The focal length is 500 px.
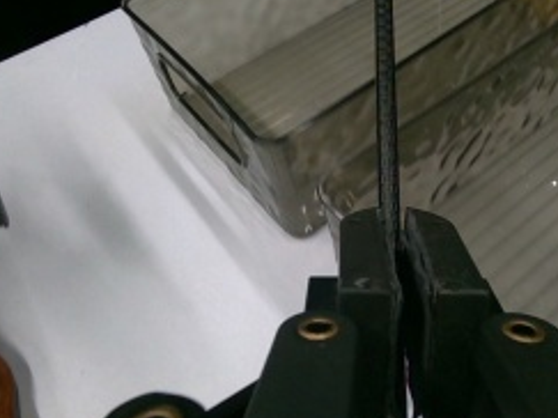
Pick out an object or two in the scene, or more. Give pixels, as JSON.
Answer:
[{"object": "chopstick", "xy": [384, 74]}]

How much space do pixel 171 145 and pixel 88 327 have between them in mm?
123

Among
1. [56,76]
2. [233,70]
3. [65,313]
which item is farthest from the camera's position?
[56,76]

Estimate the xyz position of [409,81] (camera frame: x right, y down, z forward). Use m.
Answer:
(0.061, -0.060, 0.227)

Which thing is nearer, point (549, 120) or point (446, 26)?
point (549, 120)

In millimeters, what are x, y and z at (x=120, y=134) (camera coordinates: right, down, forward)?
(-103, -49, 346)

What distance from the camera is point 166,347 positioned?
24.6cm

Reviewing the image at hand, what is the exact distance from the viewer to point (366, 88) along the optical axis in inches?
8.40

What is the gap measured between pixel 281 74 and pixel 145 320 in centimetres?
18.7

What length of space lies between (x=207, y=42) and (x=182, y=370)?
0.211 meters

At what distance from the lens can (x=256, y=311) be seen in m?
0.247

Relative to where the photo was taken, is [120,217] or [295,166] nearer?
[295,166]

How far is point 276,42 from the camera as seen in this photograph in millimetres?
367

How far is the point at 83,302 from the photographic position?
272 mm

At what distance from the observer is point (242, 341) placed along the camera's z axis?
9.41 inches

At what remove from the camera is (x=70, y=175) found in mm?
331

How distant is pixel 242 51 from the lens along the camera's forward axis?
1.172ft

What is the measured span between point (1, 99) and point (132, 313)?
22.7 cm
